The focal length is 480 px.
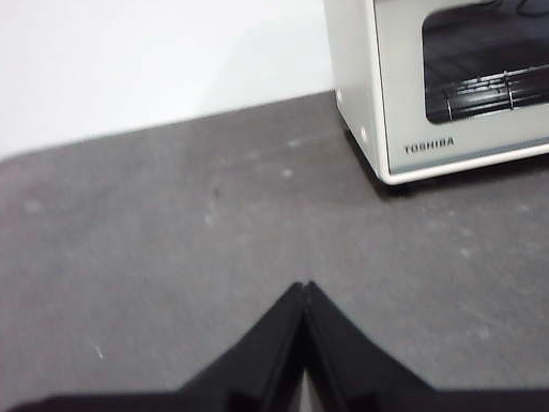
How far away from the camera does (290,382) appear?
0.328ft

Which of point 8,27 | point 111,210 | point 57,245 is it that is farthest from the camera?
point 8,27

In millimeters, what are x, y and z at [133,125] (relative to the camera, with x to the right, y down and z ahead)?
(-206, -118, 724)

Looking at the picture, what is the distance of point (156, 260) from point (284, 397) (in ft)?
1.10

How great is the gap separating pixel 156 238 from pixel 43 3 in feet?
1.30

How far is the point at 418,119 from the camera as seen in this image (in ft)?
1.23

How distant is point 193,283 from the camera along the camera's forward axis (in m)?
0.38

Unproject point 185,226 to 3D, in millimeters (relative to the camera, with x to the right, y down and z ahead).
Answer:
(-81, 19, 452)

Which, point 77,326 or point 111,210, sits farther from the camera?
point 111,210

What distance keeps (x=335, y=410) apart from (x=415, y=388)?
0.55 inches

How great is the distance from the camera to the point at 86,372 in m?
0.32

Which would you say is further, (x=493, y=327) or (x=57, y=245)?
(x=57, y=245)

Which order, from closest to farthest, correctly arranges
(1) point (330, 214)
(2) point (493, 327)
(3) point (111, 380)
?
(2) point (493, 327) < (3) point (111, 380) < (1) point (330, 214)

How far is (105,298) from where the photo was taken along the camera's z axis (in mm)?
381

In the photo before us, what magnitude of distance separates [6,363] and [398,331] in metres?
0.26

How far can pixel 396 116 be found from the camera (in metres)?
0.37

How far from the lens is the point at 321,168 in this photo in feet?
1.65

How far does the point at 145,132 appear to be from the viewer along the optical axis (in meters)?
0.71

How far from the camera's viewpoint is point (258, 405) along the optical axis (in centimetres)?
7.3

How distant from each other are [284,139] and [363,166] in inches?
5.32

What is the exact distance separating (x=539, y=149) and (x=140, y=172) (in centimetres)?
42.2

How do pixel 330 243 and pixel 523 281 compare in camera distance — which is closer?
pixel 523 281

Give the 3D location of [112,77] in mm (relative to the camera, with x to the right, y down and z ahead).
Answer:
(-223, -179, 689)
